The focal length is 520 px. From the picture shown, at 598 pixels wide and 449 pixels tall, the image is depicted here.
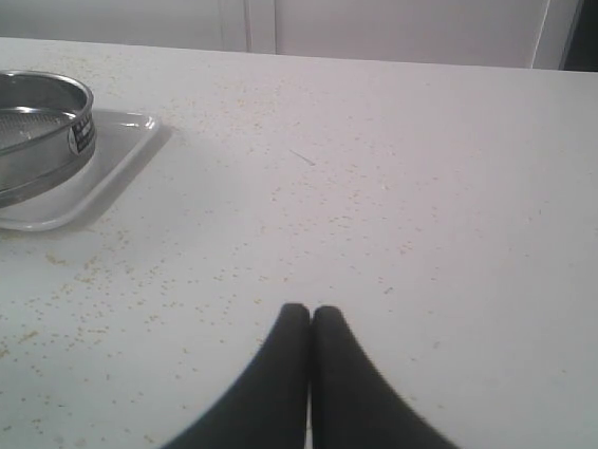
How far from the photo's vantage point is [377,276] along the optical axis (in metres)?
0.370

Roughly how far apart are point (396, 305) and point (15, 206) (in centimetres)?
31.3

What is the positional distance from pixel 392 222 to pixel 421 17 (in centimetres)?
54.6

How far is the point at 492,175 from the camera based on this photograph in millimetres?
471

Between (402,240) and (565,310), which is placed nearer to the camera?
(565,310)

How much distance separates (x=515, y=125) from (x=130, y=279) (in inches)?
16.33

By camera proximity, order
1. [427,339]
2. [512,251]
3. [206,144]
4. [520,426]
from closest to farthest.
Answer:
[520,426] < [427,339] < [512,251] < [206,144]

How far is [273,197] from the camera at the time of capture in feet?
1.472

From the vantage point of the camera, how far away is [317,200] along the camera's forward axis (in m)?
0.444

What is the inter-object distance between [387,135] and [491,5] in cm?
43.0

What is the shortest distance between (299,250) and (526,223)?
7.25 inches

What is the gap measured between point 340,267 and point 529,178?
0.212 m

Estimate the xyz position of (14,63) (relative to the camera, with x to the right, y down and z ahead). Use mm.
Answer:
(-375, -212, 693)

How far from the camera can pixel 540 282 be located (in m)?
0.363

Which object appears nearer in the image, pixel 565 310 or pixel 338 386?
pixel 338 386

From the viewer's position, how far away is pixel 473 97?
602 mm

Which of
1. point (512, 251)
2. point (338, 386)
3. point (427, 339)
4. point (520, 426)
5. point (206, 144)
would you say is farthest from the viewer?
point (206, 144)

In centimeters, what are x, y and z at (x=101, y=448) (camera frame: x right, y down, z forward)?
(-10.0, 11.4, 27.6)

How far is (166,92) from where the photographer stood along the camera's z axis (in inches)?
24.47

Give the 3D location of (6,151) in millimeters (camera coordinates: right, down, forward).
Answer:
(-217, -55, 395)

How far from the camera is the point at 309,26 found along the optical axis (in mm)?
870

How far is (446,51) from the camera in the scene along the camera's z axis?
86.0 centimetres

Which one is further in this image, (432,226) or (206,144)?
(206,144)
